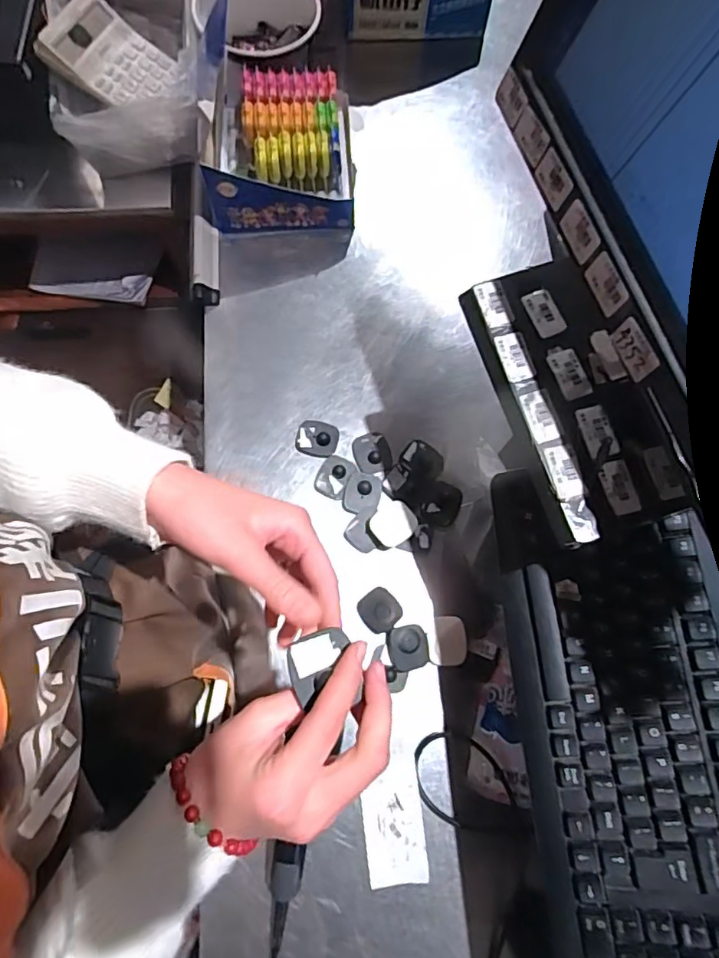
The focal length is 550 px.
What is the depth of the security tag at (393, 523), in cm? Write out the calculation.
Opposite edges: (407, 507), (376, 548)
Real size ~ 5.4 cm
Size in pixels = sqrt((407 - 376)**2 + (548 - 507)**2) = 51 px
Distance from the camera = focal length * real size / size in pixels = 550 * 5.4 / 51 = 58.2 cm
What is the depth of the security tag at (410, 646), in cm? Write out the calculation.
Opposite edges: (408, 625), (408, 672)
Real size ~ 4.9 cm
Size in pixels = 672 - 625 = 47 px
Distance from the camera = focal length * real size / size in pixels = 550 * 4.9 / 47 = 57.3 cm
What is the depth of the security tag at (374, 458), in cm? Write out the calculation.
Opposite edges: (374, 433), (374, 476)
Real size ~ 4.9 cm
Size in pixels = 476 - 433 = 43 px
Distance from the camera = focal length * real size / size in pixels = 550 * 4.9 / 43 = 62.7 cm
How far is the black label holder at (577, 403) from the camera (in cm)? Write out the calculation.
Opposite edges: (534, 266), (638, 521)
Real size ~ 19.1 cm
Size in pixels = sqrt((638 - 534)**2 + (521 - 266)**2) = 275 px
Distance from the camera = focal length * real size / size in pixels = 550 * 19.1 / 275 = 38.2 cm
